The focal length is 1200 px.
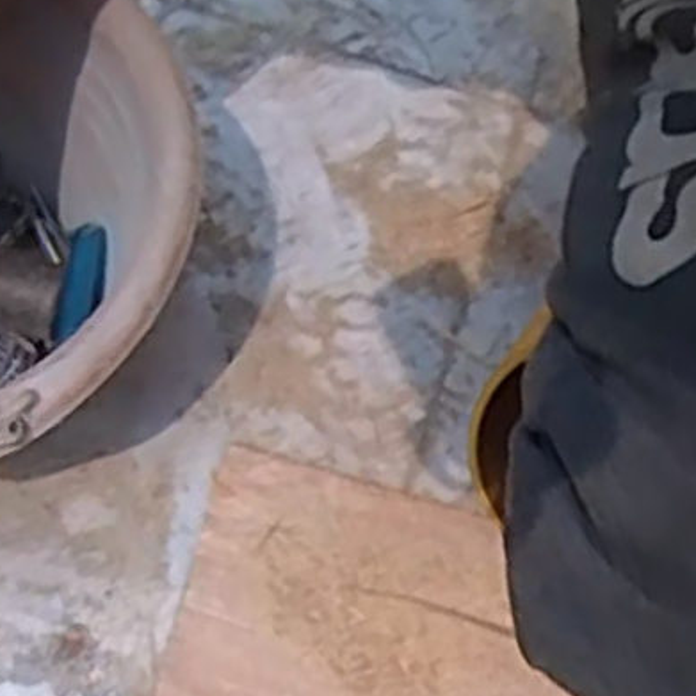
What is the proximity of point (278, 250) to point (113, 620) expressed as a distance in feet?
0.695

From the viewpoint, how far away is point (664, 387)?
0.249 meters

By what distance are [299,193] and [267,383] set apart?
10.6 cm

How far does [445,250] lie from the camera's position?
25.59 inches

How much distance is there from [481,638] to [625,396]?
34.2 centimetres

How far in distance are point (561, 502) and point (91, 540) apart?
362 mm

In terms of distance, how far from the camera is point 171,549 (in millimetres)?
583

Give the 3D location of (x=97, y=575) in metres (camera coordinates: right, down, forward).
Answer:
(-0.123, 0.111, 0.575)

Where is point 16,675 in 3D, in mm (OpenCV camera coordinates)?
(-159, 158, 556)

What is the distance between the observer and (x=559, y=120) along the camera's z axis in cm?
68.4

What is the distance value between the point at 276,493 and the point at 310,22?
27.0 centimetres

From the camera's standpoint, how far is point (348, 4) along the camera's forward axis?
2.276 ft

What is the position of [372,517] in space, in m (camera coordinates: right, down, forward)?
(0.012, 0.083, 0.589)

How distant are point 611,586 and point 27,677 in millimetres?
389

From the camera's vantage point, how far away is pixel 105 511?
0.588 meters

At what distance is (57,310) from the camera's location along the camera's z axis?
0.554 m

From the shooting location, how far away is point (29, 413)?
0.422 m

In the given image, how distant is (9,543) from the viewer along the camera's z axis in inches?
22.70
